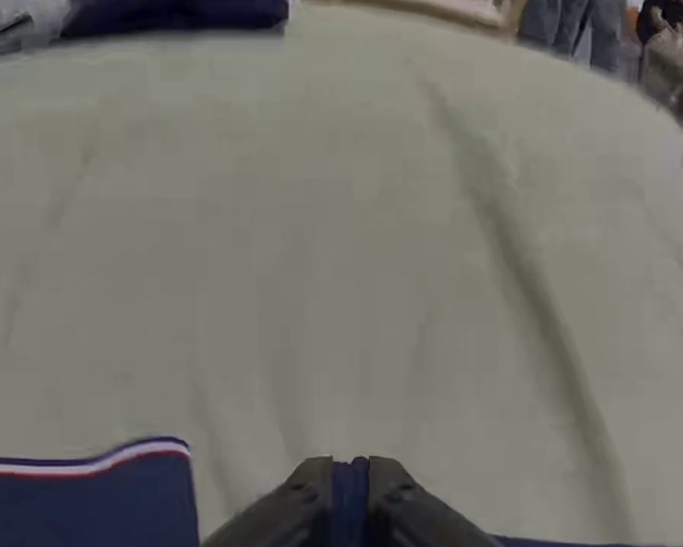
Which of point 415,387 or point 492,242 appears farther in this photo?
point 492,242

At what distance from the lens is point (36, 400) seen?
0.502 ft

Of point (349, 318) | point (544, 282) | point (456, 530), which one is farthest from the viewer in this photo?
point (544, 282)

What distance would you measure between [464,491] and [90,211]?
0.256 m

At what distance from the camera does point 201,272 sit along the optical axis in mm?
219

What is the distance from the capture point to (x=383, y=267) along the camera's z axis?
0.239 m

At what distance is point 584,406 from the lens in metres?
0.192

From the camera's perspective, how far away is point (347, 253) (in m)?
0.243

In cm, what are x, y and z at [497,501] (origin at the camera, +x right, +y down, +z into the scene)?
(6.4, 9.5, 15.5)

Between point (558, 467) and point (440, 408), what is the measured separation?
0.063 meters

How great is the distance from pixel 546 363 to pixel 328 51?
1.483ft

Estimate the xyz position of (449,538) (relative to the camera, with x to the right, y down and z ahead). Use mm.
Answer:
(21, 51, 72)

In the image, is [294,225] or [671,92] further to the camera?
[671,92]

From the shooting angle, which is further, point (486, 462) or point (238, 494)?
point (486, 462)

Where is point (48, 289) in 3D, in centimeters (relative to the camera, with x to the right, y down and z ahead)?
(-15.5, 0.8, 19.5)

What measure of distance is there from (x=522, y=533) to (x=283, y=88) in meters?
0.402

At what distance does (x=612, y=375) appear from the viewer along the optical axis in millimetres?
209

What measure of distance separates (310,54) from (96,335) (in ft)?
1.388

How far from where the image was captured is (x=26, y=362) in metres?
0.164

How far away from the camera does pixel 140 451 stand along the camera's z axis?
0.466 feet

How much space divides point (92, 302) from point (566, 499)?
0.797 feet

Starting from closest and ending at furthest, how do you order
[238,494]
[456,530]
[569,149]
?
[456,530] → [238,494] → [569,149]

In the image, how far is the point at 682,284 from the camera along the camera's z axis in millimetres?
283
